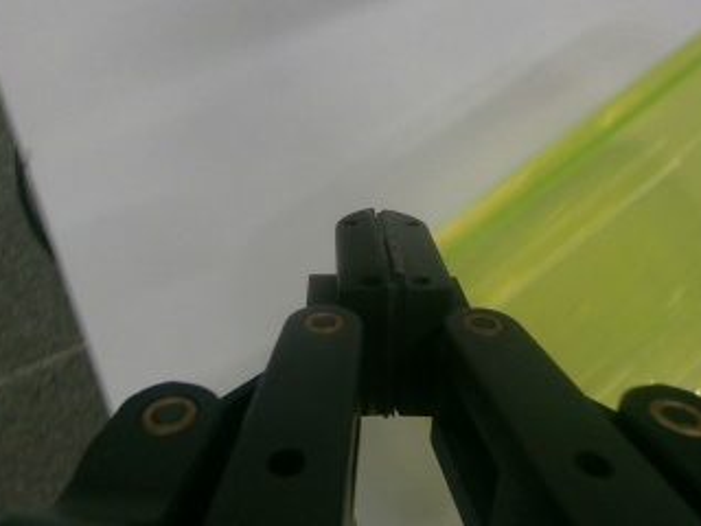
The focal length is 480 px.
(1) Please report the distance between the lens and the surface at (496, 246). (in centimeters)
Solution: 17.6 centimeters
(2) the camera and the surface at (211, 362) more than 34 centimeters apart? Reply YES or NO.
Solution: NO
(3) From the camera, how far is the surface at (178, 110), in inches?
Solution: 6.8 inches
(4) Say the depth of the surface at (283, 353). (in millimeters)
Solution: 71 millimeters
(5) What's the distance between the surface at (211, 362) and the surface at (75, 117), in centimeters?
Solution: 10.2 centimeters
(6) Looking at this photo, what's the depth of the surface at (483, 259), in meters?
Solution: 0.175 meters
